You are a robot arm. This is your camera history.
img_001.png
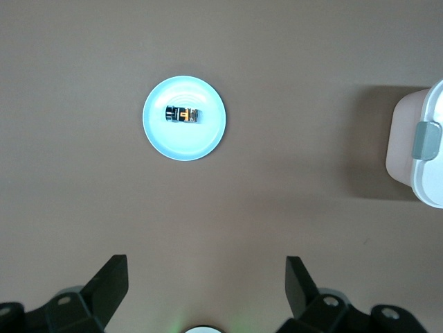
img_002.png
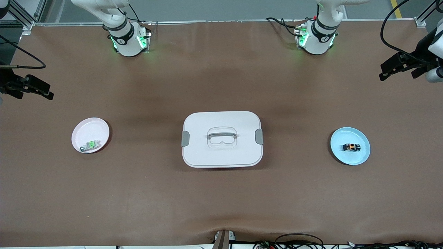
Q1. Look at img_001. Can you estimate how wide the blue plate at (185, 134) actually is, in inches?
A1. 7.3 inches.

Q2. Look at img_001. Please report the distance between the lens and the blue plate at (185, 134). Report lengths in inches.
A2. 24.2 inches.

